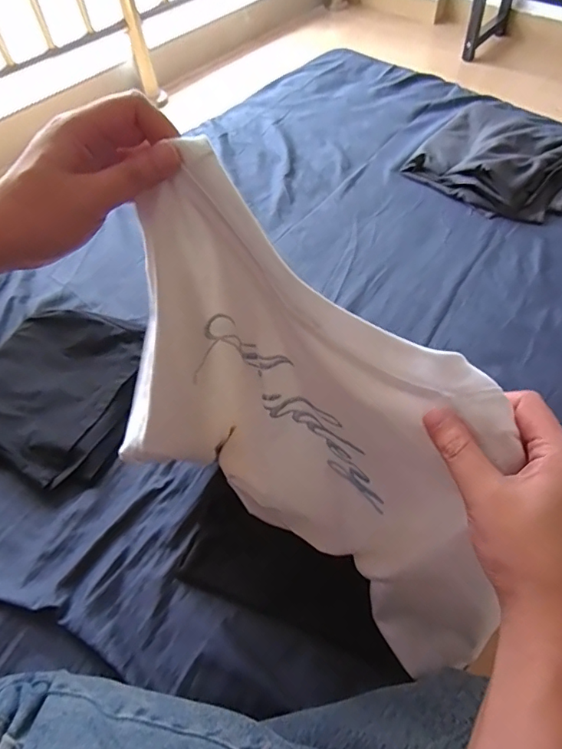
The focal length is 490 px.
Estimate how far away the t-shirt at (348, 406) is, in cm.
40.2
